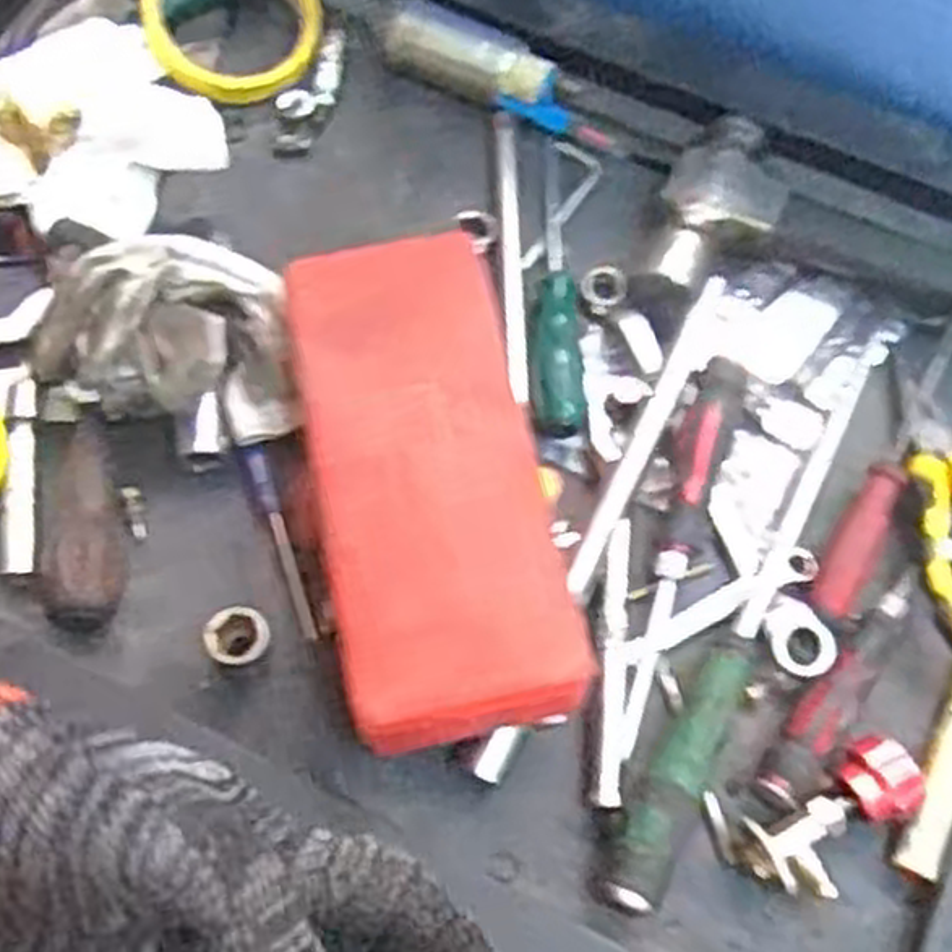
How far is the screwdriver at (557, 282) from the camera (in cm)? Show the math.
Opposite edges: (546, 150), (563, 444)
Actual span across the line of sight ≈ 14.4 cm
Apparent span = √((563 - 546)² + (444 - 150)²) = 294 px
Focal length ≈ 1240 px
Depth = focal length · actual span / apparent span = 1240 · 14.4 / 294 = 60.7 cm
